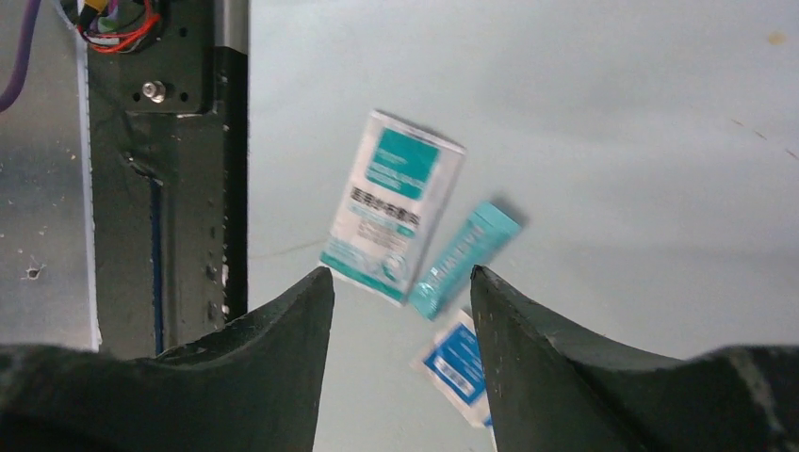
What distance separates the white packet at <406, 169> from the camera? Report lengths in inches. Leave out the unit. 9.2
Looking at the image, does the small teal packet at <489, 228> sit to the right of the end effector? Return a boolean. true
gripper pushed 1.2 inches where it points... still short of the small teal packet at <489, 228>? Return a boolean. true
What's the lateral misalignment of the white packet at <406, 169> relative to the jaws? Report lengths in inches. 0.1 right
